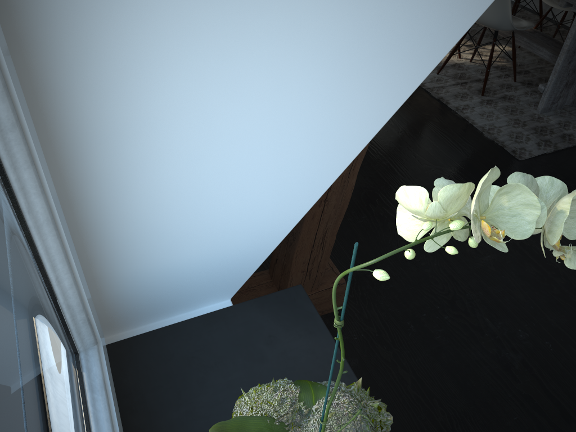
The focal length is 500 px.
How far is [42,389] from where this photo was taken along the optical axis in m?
4.36

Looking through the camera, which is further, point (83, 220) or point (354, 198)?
point (354, 198)

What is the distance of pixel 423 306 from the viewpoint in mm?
2001

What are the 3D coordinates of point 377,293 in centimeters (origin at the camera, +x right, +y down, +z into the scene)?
(36, 32, 204)

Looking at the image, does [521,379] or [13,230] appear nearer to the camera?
[521,379]

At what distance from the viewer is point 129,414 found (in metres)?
0.63

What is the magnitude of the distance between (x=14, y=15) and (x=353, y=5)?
0.33 metres

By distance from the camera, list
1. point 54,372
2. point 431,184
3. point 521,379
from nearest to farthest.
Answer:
point 521,379
point 431,184
point 54,372

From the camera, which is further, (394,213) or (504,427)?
(394,213)

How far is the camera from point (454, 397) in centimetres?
171

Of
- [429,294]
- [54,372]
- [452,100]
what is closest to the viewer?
[429,294]

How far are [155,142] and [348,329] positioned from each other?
58.7 inches

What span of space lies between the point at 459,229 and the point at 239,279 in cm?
50

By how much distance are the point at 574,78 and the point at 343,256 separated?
2.10 metres

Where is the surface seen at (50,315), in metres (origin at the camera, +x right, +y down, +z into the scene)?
(-1.94, 0.82, 4.08)

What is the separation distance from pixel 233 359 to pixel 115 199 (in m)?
0.28

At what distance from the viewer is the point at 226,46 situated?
517 mm

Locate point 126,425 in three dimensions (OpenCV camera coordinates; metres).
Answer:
(-0.20, 0.26, 0.62)

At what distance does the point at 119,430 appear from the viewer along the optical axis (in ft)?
1.71

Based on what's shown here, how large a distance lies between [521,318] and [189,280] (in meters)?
1.68

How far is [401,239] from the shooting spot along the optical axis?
2289mm

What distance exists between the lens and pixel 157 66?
500 mm

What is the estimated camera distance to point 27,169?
41cm
